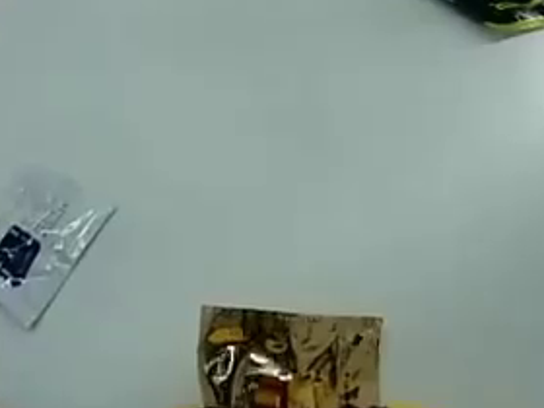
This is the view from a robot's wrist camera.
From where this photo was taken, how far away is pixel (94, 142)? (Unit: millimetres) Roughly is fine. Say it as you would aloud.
One hundred eighty-seven millimetres
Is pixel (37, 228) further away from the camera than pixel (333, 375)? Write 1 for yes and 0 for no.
1
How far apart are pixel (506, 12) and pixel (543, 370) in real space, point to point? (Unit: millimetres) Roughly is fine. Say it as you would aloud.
Two hundred sixty-two millimetres
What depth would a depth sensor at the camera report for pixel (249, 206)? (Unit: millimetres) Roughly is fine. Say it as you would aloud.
One hundred sixty-three millimetres
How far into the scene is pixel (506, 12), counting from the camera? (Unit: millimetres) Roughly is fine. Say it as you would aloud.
Two hundred fifty-four millimetres
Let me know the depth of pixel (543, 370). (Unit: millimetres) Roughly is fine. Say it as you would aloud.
One hundred nineteen millimetres
